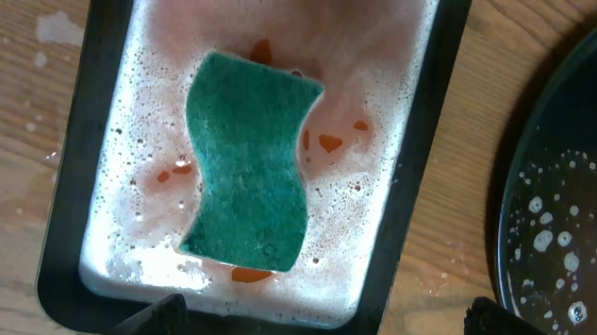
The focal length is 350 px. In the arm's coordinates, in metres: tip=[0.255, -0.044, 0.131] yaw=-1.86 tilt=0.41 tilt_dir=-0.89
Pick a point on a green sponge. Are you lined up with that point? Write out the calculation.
Green sponge: pixel (251, 101)
Going straight down, the gripper lands at: (280, 226)
Gap right in the picture ≈ -0.016 m
Gap up in the picture ≈ 0.071 m
Picture right, in the arm's axes = (cos(yaw), sin(yaw)) = (cos(-1.86), sin(-1.86)) = (-0.285, -0.958)
Picture up, in the arm's axes = (-sin(yaw), cos(yaw)) = (0.958, -0.285)
Move = gap right × picture right + gap up × picture up = -0.016 × (-0.285, -0.958) + 0.071 × (0.958, -0.285) = (0.073, -0.005) m
Target = tip + move = (0.255, -0.044) + (0.073, -0.005) = (0.328, -0.049) m
Distance to move = √(0.073² + (-0.005)²) = 0.073 m
Lined up (within 0.02 m)? 0.073 ≥ 0.02, so no
